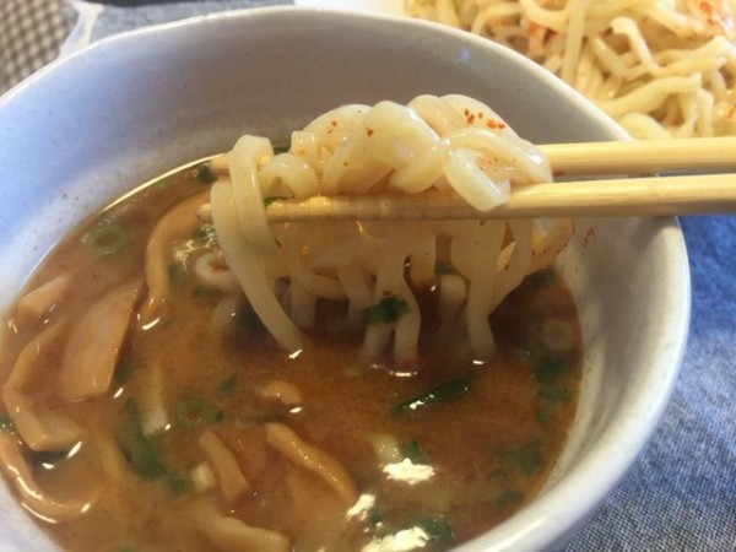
[request] Distance from camera: which is greater, the point at column 470, row 201 or the point at column 331, row 72?
[A] the point at column 470, row 201
[B] the point at column 331, row 72
[reply] B
[request] Camera distance of the chopped green onion at column 147, row 454?
[A] 11.9cm
[B] 24.6cm
[reply] B
[request] how far away is the point at column 482, row 427 from the camera in this shot
[A] 15.3cm
[B] 24.5cm
[C] 6.0cm
[D] 9.5cm
[reply] B
[request] Distance from the chopped green onion at column 147, row 454 to the point at column 482, row 427?
[A] 4.0cm
[B] 6.3cm
[reply] B
[request] quick q: the point at column 640, row 250 under 40cm from the cam?
[A] No
[B] Yes
[reply] B
[request] What's the spatial distance between the point at column 470, row 201 and the point at column 640, row 250?
[A] 7.1cm
[B] 3.3cm
[C] 4.9cm
[reply] B
